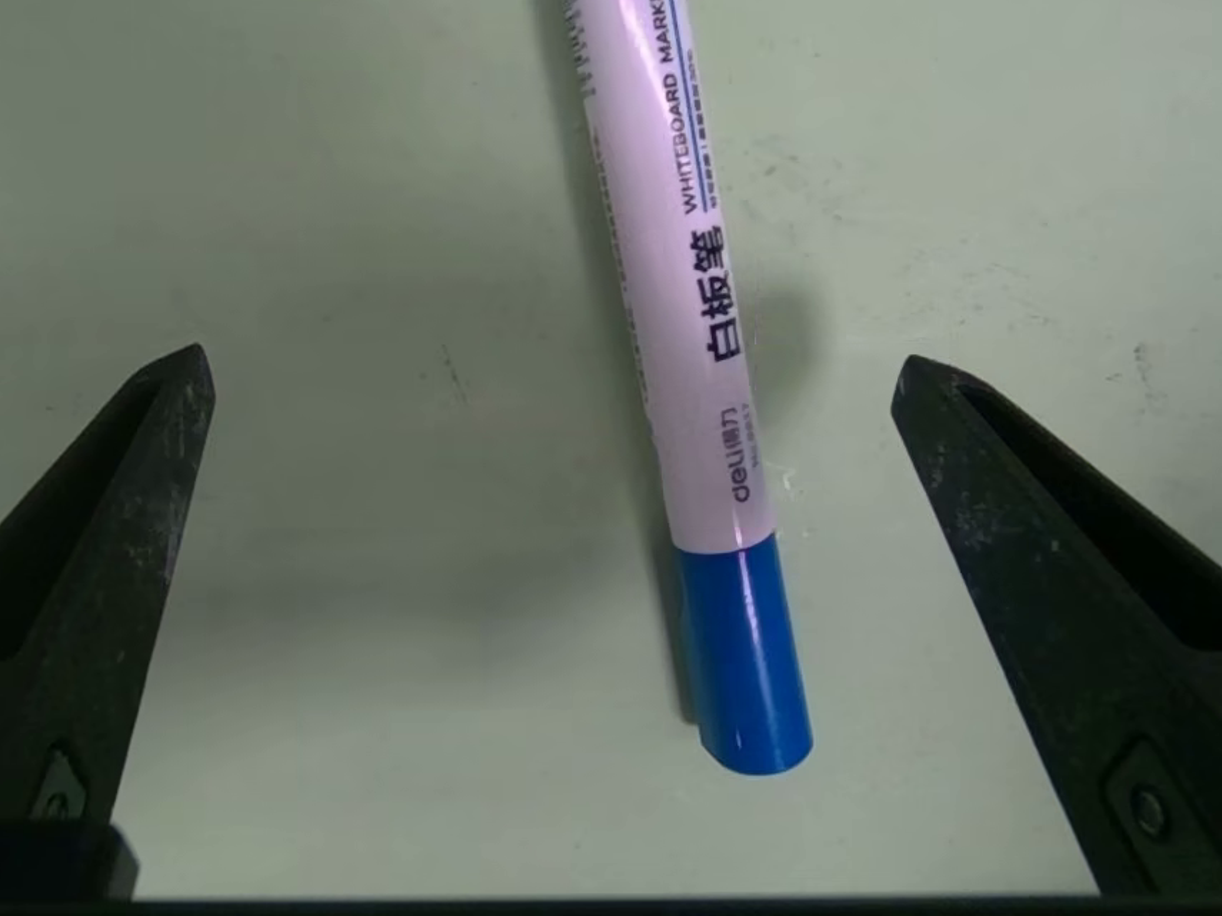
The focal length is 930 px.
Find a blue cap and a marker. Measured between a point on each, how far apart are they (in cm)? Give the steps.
Blue cap: pixel (738, 620), depth: about 13.9 cm
Marker: pixel (725, 520), depth: about 13.5 cm
Offset in the image plane: about 1.6 cm
Depth offset = 13.9 - 13.5 = 0.4 cm
Straight-line distance = sqrt(offset in the image plane^2 + depth offset^2) = sqrt(1.6^2 + 0.4^2) = 1.6 cm
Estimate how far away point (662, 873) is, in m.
0.164
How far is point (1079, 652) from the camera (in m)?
0.084
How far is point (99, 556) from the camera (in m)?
0.084
